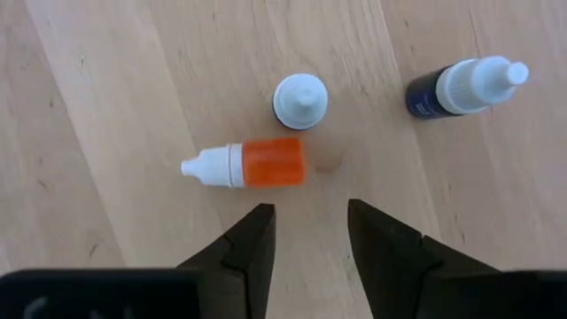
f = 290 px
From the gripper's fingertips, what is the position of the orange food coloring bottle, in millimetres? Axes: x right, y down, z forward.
[-22, -17, -3]
